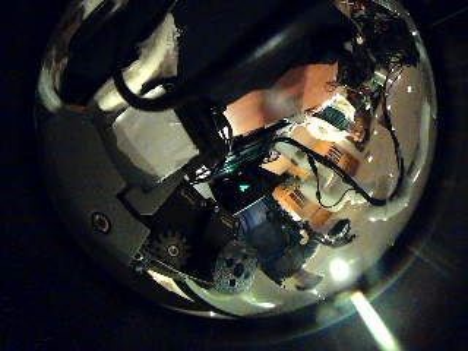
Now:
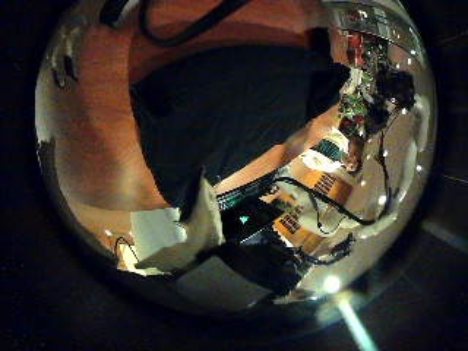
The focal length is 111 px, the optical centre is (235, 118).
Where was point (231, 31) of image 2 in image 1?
out of view
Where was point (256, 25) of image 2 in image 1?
out of view
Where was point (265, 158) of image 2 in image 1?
[248, 104]
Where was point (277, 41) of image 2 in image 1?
out of view
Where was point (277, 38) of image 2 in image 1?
out of view
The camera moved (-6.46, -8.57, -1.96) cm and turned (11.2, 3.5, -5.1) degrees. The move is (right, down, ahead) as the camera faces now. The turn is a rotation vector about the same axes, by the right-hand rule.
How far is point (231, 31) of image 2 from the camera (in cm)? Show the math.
Same point in image 1: out of view, so can't triangulate
Estimated depth ~ 11.5 cm
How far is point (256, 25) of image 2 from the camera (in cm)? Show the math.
Same point in image 1: out of view, so can't triangulate
Estimated depth ~ 12.5 cm
